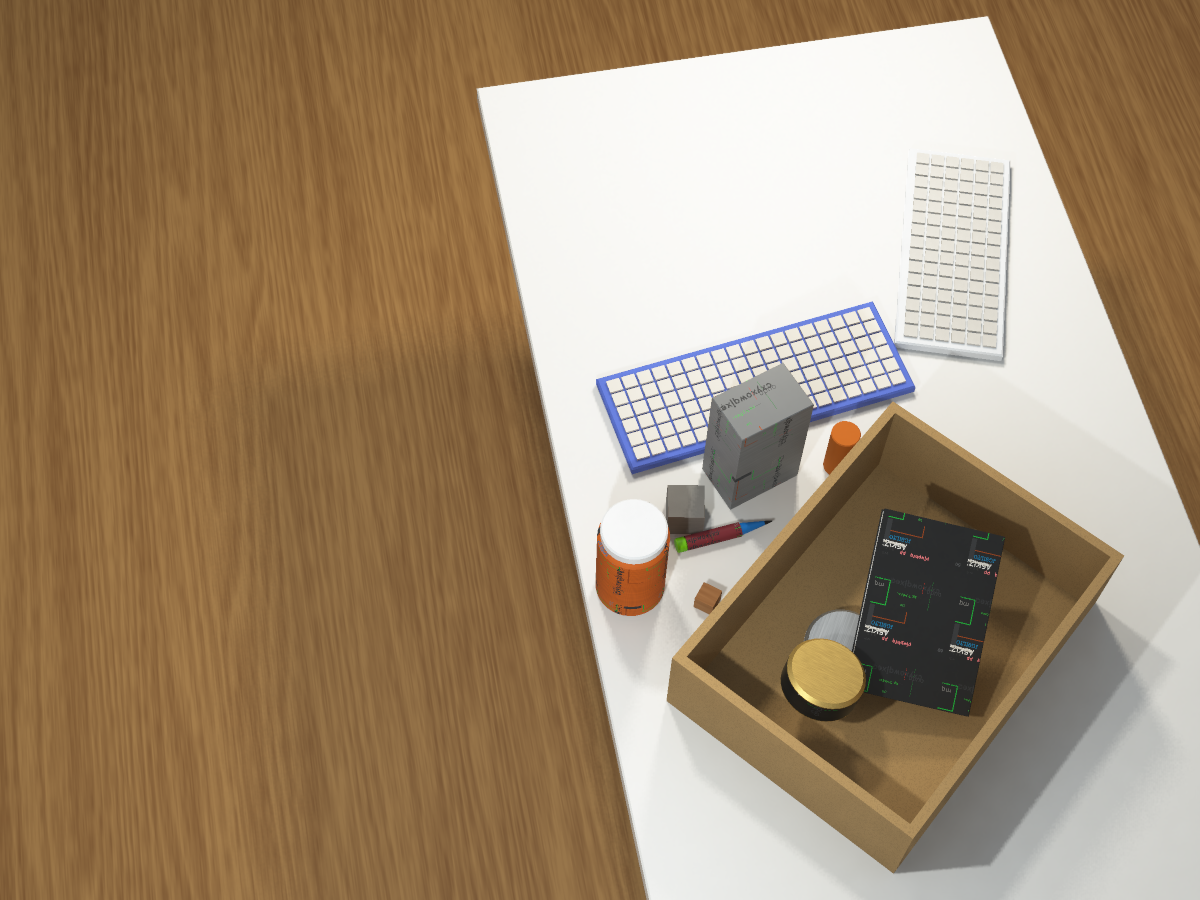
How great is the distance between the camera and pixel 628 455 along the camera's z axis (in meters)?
2.100

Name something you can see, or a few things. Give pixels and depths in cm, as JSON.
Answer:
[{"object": "marker", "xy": [716, 535], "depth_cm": 204.9}]

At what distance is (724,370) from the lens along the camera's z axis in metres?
2.156

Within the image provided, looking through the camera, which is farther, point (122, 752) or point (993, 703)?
point (122, 752)

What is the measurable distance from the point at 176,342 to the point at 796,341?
1235 mm

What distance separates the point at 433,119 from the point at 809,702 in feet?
5.515

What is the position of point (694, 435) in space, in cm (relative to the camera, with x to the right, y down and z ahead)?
(11.0, -1.7, 211.5)

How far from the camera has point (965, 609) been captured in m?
1.946

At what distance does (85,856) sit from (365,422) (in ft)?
2.610

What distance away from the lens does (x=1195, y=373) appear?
299.0 cm

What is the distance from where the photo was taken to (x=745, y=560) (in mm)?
2052

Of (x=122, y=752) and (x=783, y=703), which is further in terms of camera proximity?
(x=122, y=752)

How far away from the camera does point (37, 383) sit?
115.85 inches

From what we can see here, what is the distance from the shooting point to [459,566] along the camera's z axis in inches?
110.03

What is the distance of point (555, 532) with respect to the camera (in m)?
2.826

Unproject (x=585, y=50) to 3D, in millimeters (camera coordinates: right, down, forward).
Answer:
(-27, -730, 3309)

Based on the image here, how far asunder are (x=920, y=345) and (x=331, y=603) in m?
1.047

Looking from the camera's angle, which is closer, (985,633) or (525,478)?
(985,633)
